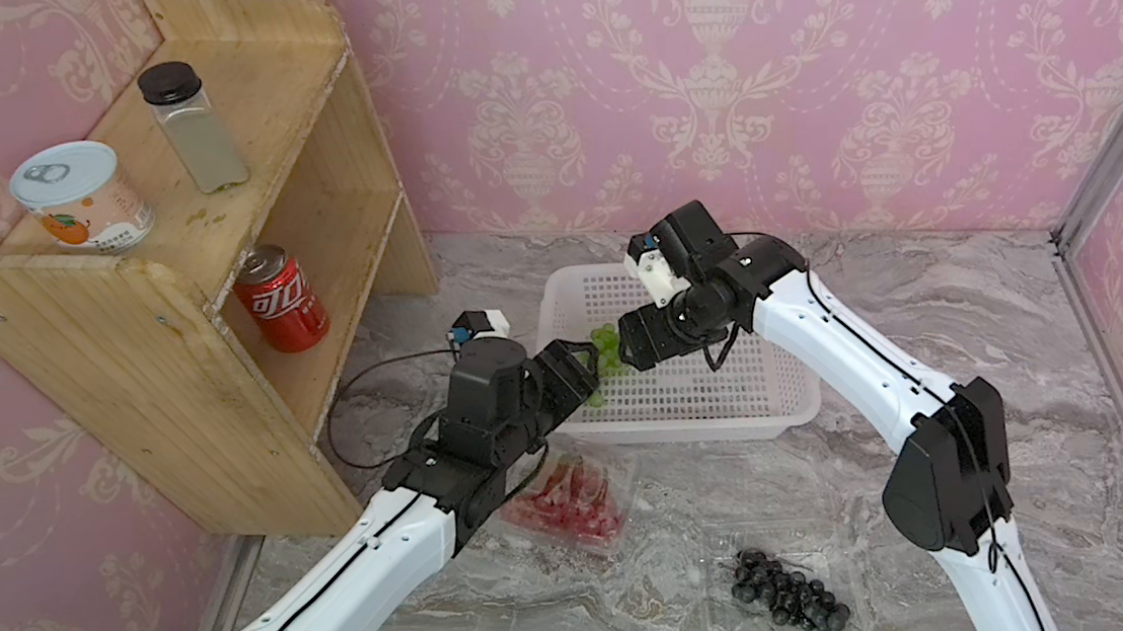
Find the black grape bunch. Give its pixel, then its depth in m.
(792, 599), 0.833 m
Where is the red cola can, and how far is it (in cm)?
(289, 315), 77.2 cm
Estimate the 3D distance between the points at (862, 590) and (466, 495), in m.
0.512
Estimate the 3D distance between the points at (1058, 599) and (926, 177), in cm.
62.3
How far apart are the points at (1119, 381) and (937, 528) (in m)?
0.688
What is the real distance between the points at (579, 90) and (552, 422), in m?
0.518
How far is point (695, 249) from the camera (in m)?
0.742
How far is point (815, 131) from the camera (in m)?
1.099
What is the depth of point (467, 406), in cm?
62.7
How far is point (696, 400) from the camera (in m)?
1.027
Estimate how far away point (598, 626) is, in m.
0.847
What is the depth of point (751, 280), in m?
0.677
